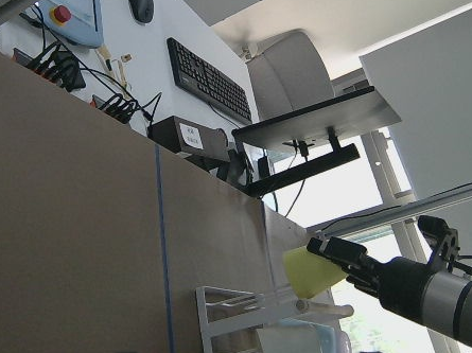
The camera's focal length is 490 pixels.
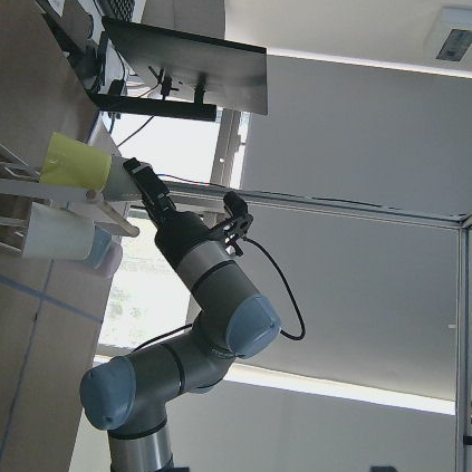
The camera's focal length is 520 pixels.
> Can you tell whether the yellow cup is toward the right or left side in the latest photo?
Left
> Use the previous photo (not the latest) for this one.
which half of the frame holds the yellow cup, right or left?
Right
